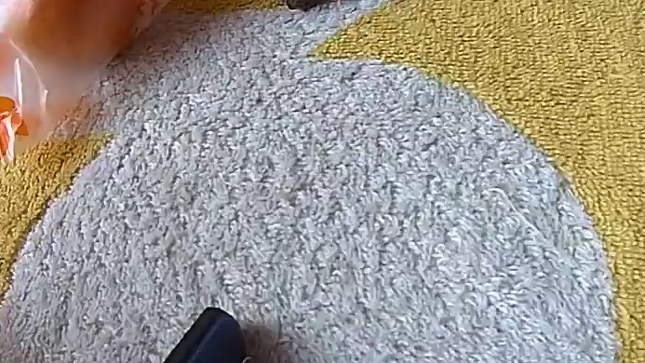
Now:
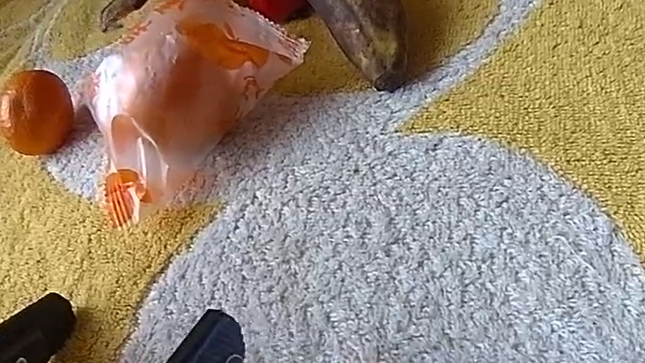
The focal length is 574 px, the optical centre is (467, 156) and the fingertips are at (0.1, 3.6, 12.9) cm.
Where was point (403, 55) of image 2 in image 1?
out of view
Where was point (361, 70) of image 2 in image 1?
out of view
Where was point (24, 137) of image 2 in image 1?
out of view
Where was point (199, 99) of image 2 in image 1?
[86, 13]
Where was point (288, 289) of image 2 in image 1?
[175, 243]
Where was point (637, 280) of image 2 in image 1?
[588, 246]
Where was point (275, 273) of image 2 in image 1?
[162, 222]
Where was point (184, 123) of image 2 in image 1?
[68, 41]
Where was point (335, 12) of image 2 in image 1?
out of view
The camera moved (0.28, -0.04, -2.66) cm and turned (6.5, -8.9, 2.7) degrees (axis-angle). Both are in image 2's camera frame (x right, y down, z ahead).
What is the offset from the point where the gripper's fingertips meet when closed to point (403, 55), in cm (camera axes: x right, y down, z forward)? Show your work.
Match in image 1: out of view, so can't triangulate
Estimated depth ~ 20.1 cm
Right of the camera = (x - centre x) * depth / focal length = (403 - 467) * 20.1 / 574 = -2.2 cm
Down from the camera = (y - centre y) * depth / focal length = (55 - 156) * 20.1 / 574 = -3.5 cm
From the fingertips = (right, down, depth) - fingertips = (-2.2, -3.5, 20.1) - (0.1, 3.6, 12.9) = (-2.3, -7.1, 7.2) cm
If I closed now, would that point be between the fingertips? no
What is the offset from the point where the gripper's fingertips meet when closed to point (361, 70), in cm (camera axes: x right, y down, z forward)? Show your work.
Match in image 1: out of view, so can't triangulate
Estimated depth ~ 20.1 cm
Right of the camera = (x - centre x) * depth / focal length = (361 - 467) * 20.1 / 574 = -3.7 cm
Down from the camera = (y - centre y) * depth / focal length = (70 - 156) * 20.1 / 574 = -3.0 cm
From the fingertips = (right, down, depth) - fingertips = (-3.7, -3.0, 20.1) - (0.1, 3.6, 12.9) = (-3.8, -6.6, 7.2) cm
If I closed now, would that point be between the fingertips? no
